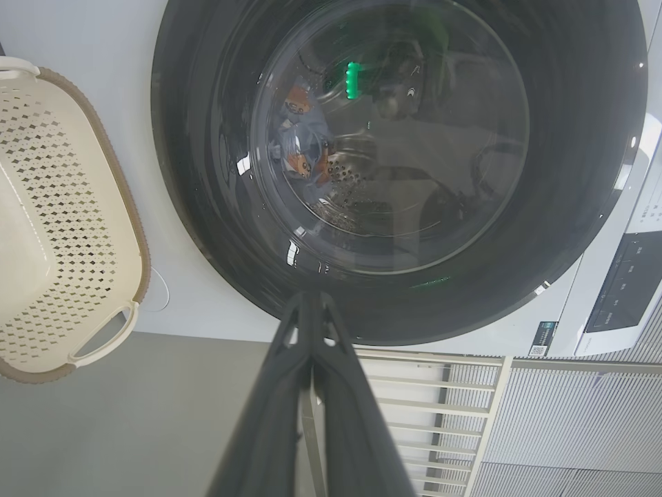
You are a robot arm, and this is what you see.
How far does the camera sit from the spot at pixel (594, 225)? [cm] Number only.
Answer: 31.1
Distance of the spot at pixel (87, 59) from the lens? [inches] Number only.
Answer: 13.2
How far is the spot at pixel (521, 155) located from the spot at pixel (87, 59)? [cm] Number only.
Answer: 46.4
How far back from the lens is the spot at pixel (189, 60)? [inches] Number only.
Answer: 11.6
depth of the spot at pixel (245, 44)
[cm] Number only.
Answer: 29.7
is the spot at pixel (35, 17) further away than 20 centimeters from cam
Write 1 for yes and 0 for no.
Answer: 1
